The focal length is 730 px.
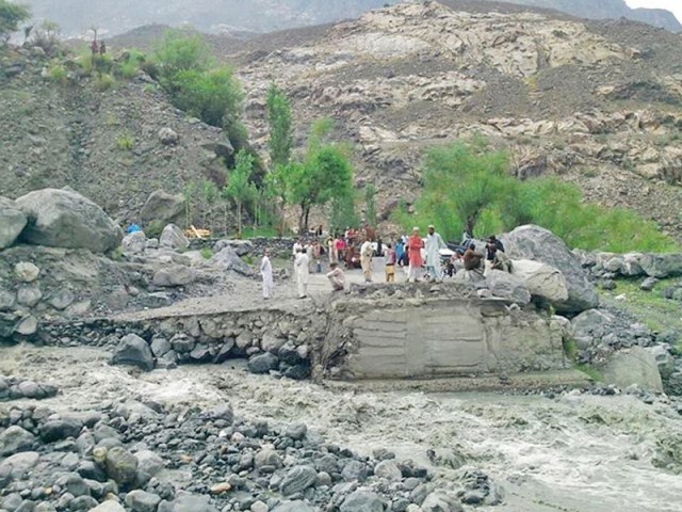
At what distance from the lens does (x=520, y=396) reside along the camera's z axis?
1417 centimetres

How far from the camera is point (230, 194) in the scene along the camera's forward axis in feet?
115

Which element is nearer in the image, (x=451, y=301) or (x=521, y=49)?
(x=451, y=301)

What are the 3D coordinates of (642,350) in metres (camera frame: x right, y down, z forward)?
(6.63, 2.08, 16.06)

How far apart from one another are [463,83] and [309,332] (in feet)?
195

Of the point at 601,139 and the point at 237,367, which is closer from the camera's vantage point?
the point at 237,367

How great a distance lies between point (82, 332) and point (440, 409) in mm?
8425

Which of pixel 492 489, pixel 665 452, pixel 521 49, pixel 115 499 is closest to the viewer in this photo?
pixel 115 499

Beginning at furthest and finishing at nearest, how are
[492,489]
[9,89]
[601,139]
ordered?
[601,139] > [9,89] > [492,489]

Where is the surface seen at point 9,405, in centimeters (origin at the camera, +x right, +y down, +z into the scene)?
(-492, 222, 1081)

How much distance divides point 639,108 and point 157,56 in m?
42.5

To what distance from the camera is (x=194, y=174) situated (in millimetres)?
36812

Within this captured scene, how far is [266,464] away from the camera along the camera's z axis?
9.07 meters

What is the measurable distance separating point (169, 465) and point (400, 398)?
5453 millimetres

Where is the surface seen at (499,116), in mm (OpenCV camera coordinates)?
(14179, -12460, 65375)

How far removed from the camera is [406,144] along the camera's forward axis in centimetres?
6322

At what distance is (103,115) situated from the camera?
39.3 meters

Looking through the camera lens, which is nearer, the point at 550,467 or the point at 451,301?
the point at 550,467

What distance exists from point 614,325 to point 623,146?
1810 inches

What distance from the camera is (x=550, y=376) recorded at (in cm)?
1472

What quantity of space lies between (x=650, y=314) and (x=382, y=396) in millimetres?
11202

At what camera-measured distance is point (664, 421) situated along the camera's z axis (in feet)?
41.0

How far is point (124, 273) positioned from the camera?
1923 cm
